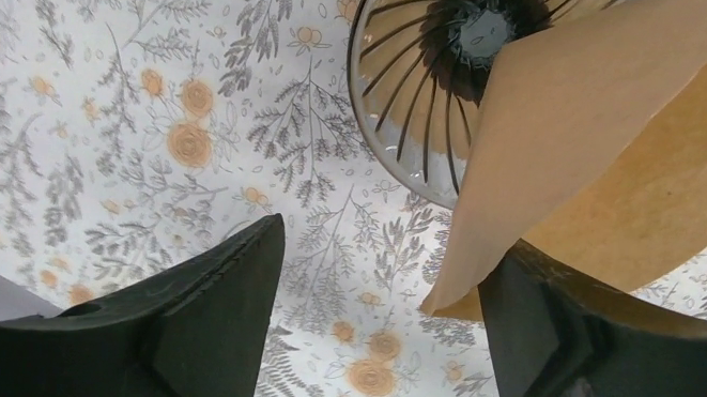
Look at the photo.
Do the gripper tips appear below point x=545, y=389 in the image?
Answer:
no
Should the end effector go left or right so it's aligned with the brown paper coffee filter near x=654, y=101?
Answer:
right
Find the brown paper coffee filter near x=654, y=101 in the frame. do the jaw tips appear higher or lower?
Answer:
lower
